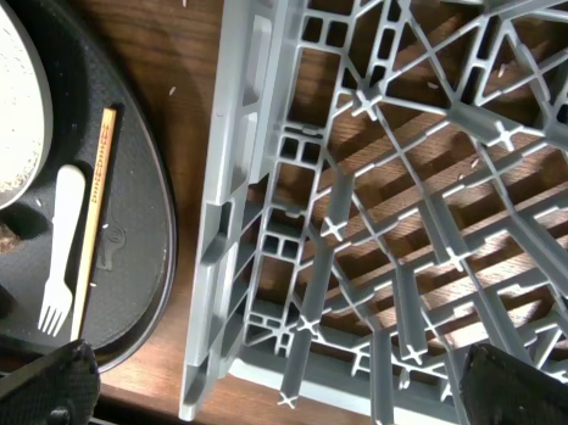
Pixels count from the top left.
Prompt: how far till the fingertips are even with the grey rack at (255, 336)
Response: roughly 6.7 inches

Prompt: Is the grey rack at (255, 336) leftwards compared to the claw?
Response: yes

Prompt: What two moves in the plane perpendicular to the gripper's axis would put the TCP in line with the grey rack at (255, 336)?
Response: left by 0.8 inches / down by 5.6 inches

